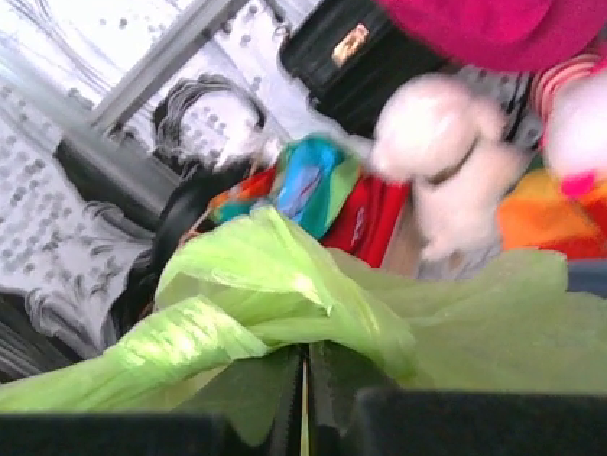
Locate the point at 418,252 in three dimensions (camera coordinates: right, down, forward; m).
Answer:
(0.144, 0.031, 0.708)

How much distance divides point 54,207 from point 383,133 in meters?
0.473

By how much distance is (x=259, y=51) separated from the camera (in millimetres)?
737

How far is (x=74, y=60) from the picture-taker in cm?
78.9

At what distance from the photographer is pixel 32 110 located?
2.692 feet

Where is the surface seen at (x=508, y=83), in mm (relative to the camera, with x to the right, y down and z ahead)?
(249, -176, 687)

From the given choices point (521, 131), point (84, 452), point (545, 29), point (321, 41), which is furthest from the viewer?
point (521, 131)

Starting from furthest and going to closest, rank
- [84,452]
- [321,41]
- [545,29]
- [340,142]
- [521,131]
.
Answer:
[340,142] → [521,131] → [321,41] → [545,29] → [84,452]

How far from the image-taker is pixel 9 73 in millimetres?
797

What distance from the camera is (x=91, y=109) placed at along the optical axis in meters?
0.842

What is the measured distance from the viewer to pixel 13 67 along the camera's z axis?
79.7 centimetres

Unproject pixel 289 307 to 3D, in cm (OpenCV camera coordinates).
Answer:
(-0.3, 1.9, 13.1)

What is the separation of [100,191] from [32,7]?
0.267 meters

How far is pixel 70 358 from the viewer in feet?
2.364

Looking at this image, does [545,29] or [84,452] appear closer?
[84,452]

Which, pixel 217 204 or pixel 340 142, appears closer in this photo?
pixel 217 204

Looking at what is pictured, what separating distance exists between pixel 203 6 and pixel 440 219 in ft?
1.270

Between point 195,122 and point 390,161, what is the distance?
0.330 metres

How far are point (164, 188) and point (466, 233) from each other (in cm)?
49.6

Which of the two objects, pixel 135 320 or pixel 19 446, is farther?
pixel 135 320

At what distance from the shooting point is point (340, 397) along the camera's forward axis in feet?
0.266

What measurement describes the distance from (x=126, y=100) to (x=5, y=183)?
0.200 m

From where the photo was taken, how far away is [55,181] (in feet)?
2.649
